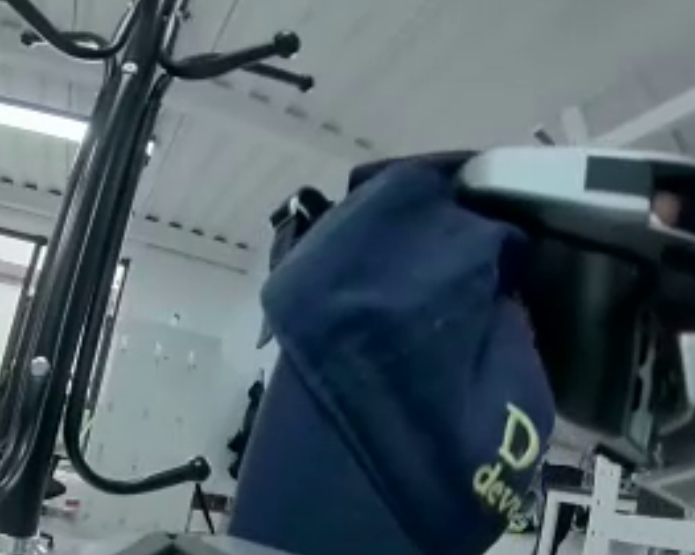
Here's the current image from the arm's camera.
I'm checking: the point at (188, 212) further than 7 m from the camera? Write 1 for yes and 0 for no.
0
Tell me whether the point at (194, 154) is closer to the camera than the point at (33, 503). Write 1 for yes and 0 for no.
0
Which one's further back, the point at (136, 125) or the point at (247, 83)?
point at (247, 83)
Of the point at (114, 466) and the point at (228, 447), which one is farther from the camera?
point at (228, 447)
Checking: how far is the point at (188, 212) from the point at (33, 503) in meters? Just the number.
3.51
